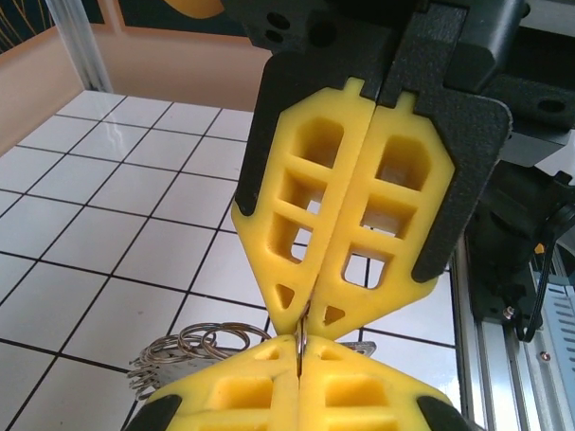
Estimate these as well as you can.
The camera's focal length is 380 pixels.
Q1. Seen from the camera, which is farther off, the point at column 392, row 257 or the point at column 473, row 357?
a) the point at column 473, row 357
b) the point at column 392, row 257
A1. a) the point at column 473, row 357

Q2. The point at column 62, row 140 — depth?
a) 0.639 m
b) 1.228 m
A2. a) 0.639 m

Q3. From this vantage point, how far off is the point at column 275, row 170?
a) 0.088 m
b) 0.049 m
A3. a) 0.088 m

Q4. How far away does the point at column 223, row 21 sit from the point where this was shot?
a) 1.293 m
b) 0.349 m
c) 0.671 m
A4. c) 0.671 m

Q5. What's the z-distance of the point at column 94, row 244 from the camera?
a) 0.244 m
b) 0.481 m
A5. b) 0.481 m

